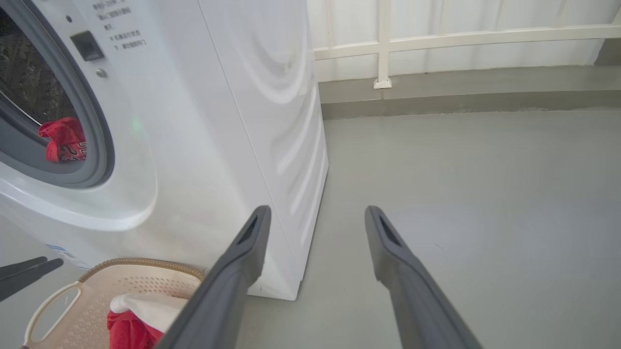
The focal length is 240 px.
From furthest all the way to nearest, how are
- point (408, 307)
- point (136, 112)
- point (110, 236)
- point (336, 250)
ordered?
point (336, 250)
point (110, 236)
point (136, 112)
point (408, 307)

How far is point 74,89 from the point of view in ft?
0.757

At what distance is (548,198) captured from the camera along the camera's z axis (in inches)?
22.10

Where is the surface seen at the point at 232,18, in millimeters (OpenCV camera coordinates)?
(-77, -177, 234)

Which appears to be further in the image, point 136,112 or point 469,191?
point 469,191

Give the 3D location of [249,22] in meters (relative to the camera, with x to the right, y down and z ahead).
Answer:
(-0.068, -0.197, 0.267)

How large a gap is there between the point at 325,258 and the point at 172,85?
0.458 metres

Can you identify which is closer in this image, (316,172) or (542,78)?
(316,172)

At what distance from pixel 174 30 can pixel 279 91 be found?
20.3 centimetres

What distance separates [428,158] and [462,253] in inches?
13.82

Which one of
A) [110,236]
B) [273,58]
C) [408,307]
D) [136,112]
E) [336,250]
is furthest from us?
[336,250]

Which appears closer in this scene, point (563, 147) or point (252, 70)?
point (252, 70)

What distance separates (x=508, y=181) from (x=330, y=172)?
49.5 cm

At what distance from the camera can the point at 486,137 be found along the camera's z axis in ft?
2.561

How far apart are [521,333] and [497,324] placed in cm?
3.7

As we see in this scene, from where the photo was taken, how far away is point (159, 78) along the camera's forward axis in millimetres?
186

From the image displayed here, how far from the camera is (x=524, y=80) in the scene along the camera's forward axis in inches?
34.79

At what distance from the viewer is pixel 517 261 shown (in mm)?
466

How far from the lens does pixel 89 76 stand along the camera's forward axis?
0.719 feet

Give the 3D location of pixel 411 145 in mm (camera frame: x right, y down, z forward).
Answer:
(352, -169, 820)

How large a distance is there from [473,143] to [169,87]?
0.877 meters

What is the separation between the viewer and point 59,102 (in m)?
0.356

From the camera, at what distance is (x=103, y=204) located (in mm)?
378
